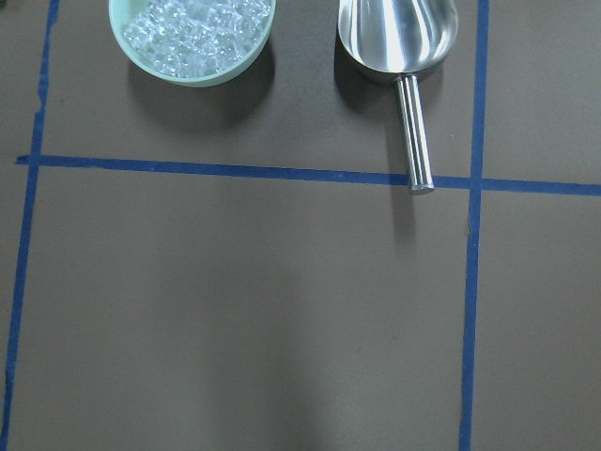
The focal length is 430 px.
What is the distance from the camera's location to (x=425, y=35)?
366 millimetres

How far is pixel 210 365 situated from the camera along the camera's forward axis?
38.1 cm

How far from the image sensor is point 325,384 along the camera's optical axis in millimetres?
375

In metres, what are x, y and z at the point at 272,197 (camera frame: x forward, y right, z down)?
(0.389, -0.026, -0.024)

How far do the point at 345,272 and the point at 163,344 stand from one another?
0.172 meters

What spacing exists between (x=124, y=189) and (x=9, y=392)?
0.683 ft

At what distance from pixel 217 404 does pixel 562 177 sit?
0.360 meters

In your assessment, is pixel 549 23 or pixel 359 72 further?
pixel 549 23

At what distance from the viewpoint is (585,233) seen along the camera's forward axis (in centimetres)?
37.4

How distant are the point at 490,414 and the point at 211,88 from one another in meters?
0.376

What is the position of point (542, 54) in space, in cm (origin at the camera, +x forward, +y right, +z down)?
(38.7, 21.5, -15.2)

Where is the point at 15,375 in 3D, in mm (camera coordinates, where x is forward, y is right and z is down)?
(388, -257, 136)

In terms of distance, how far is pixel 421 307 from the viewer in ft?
1.234

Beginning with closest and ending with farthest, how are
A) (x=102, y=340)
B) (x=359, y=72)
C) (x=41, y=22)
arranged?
(x=359, y=72) → (x=102, y=340) → (x=41, y=22)

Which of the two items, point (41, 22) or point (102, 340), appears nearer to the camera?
point (102, 340)

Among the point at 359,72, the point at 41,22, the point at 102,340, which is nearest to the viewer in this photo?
the point at 359,72

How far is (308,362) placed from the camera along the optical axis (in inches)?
14.84

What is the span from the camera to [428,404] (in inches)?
14.56

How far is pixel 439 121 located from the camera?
0.387 meters

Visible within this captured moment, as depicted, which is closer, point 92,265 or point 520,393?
point 520,393

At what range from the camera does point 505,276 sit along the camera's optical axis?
37.5 centimetres

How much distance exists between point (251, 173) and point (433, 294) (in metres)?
0.193

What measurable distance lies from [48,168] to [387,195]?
31.1 cm
